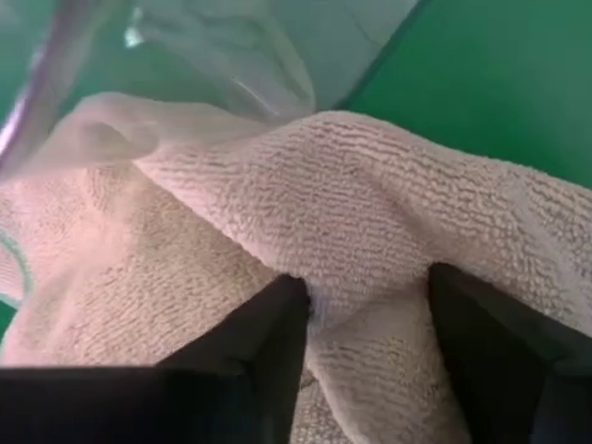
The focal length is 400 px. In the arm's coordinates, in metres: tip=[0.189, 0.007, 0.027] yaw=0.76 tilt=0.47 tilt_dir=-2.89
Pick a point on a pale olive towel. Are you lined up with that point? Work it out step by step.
Pale olive towel: at (431, 211)
Going straight down, the gripper lands at: (369, 291)
Error right in the image ≈ 0.015 m
Error up in the image ≈ 0.022 m
Image right, in the arm's axes = (cos(yaw), sin(yaw)) = (cos(0.76), sin(0.76)) = (0.725, 0.689)
Image up, in the arm's axes = (-sin(yaw), cos(yaw)) = (-0.689, 0.725)
Move = error right × image right + error up × image up = 0.015 × (0.725, 0.689) + 0.022 × (-0.689, 0.725) = (-0.004, 0.026) m
Target = tip + move = (0.189, 0.007) + (-0.004, 0.026) = (0.185, 0.033) m
Length of the move = √((-0.004)² + 0.026²) = 0.026 m
Lined up (within 0.02 m)? 0.026 ≥ 0.02, so no
